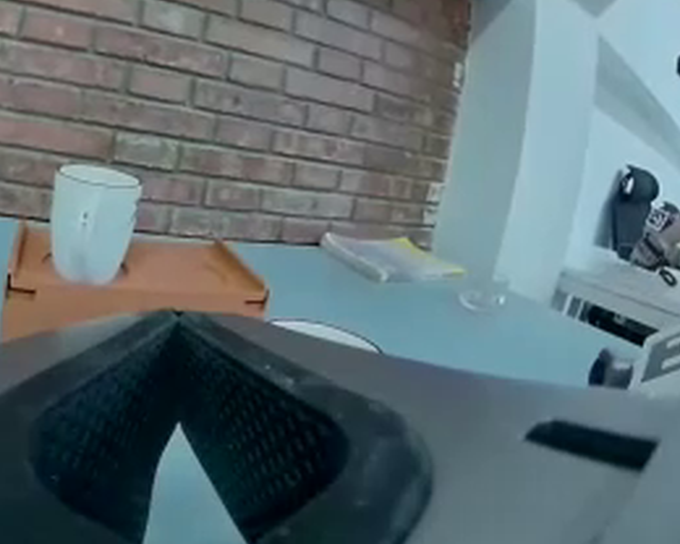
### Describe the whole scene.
A gripper with dark textured inner surfaces fills the foreground, above a pale blue-grey tabletop. Beyond it are a mug on an orange-brown tray or box, part of a round white rim, a flat packet or booklet and a small clear object, with a brick wall behind. On the right are a pale wall and some dark equipment on a light surface.

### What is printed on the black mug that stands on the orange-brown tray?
The mug on the tray is white rather than black, with only small dark marks visible on its side.

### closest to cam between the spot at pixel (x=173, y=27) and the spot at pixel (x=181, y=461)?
The spot at pixel (x=181, y=461)

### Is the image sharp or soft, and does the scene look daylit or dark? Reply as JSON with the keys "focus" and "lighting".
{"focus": "soft", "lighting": "daylit"}

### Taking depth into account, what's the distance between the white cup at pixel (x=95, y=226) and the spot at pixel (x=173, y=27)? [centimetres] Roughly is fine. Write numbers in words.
Forty-four centimetres

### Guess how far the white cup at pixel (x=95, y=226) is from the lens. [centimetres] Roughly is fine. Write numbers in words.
Twenty-seven centimetres

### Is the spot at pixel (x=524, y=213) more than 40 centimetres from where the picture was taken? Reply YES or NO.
YES

